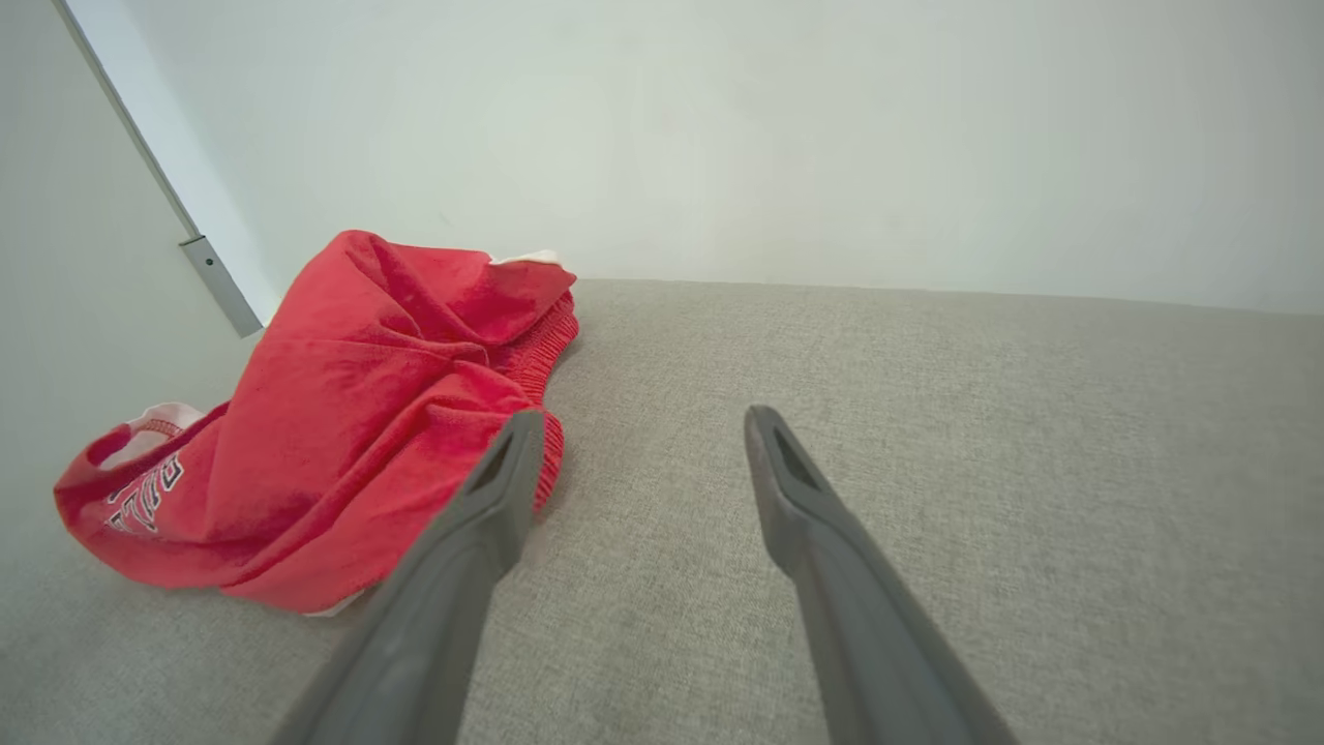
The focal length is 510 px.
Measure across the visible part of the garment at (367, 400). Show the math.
Real size: about 22.1 cm
Edges: (151, 583), (534, 261)
Size in the image = sqrt((534 - 151)^2 + (583 - 261)^2) = 500 px
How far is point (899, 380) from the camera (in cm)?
24.2
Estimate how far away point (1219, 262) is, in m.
0.38
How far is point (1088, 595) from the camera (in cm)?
14.5
